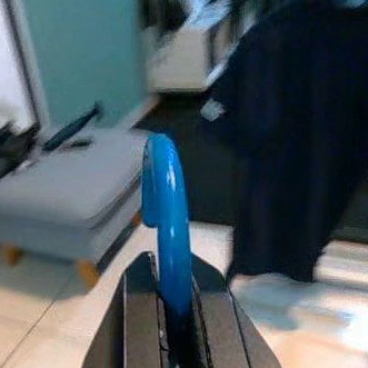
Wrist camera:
- What distance is pixel (247, 242) from the camera at? I need it in metres.
= 1.071
- For this image, determine the depth of pixel (233, 61). I need it in metres.
= 0.849
- Does pixel (154, 142) lie farther from the camera than pixel (358, 149)? Answer yes or no.
= No
- How far back is pixel (275, 191) relative to pixel (161, 331), as seen by the camera? I need it in metres.
= 0.928
- Compute the depth of pixel (280, 89) in camera coordinates. I need it in metres.
= 0.881
- How far are pixel (280, 89) and pixel (233, 61) from each other? I need it in metres.
= 0.106
